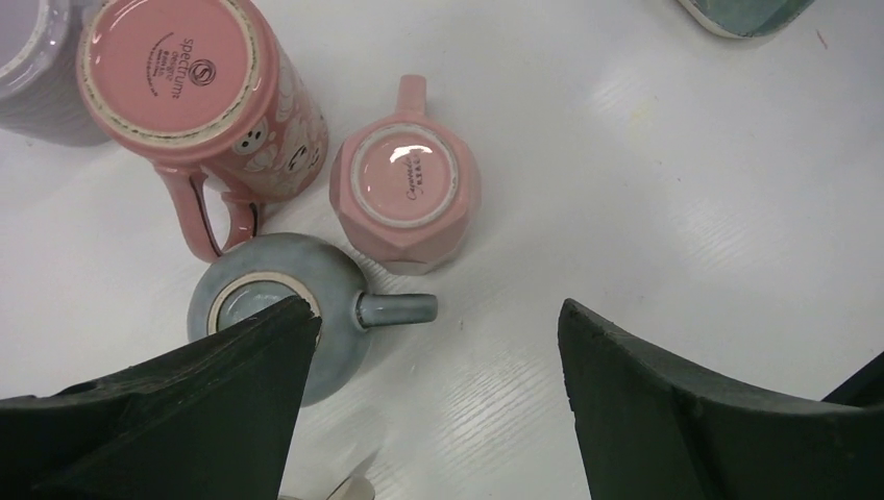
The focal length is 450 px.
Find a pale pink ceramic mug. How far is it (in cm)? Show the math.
Location: (197, 98)
Endpoints: (134, 151), (278, 46)
Size in the image = sqrt((278 - 134)**2 + (151 - 46)**2) = 178 px
True size ~ 7.7 cm
Depth = focal length * true size / size in the image = 450 * 7.7 / 178 = 19.5 cm
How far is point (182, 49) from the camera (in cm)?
19.5
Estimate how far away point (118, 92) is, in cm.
19.1
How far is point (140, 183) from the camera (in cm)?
30.0
